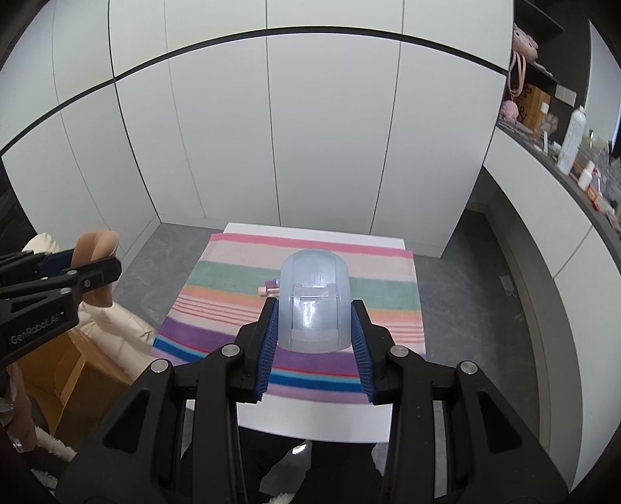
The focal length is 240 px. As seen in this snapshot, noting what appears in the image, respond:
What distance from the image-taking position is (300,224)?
48.15 inches

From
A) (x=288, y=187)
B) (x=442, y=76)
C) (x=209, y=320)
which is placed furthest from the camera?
(x=288, y=187)

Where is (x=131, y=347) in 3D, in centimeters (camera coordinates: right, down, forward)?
(-47.2, 27.0, 45.1)

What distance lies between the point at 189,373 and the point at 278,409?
397mm

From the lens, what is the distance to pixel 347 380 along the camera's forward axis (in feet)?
1.329

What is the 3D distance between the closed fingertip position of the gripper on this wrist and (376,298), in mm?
444

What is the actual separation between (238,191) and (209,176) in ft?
0.584

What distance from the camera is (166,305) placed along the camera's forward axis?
98.5 centimetres

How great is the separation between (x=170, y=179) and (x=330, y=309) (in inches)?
53.48

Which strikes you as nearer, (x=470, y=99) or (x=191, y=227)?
(x=470, y=99)

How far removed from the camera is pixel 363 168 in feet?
3.065

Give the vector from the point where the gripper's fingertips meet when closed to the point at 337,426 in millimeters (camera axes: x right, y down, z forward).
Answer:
(46, 294, 211)

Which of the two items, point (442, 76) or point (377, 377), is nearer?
point (377, 377)

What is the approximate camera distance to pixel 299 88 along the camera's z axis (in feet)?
2.427

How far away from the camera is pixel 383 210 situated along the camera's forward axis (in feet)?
3.507

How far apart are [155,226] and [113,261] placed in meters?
1.540

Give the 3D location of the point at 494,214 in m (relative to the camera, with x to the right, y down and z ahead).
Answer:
(1.357, -0.224, 1.383)

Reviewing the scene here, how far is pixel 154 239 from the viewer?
130.4 centimetres

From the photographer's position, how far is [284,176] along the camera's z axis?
103.0cm

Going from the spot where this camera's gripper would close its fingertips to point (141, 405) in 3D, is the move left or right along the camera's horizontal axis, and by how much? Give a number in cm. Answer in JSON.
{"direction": "left", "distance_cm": 5.1}

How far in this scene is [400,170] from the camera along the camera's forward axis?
906 millimetres

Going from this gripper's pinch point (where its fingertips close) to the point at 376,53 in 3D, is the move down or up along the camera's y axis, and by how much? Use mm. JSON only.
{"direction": "up", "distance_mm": 683}

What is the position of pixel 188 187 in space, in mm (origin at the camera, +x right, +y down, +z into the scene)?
(-670, -312, 1162)

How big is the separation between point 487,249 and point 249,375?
1.670 metres

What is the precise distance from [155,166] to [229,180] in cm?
49.3

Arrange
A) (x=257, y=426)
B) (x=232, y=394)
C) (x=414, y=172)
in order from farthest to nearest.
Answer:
(x=414, y=172) → (x=257, y=426) → (x=232, y=394)

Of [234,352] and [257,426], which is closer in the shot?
[234,352]
